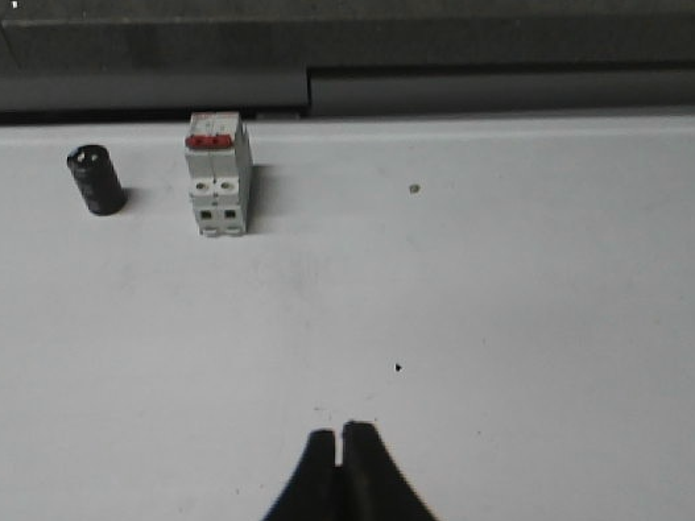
### Before the grasp: does the black cylinder fit within a 7 cm grip aperture? Answer yes or no.
Yes.

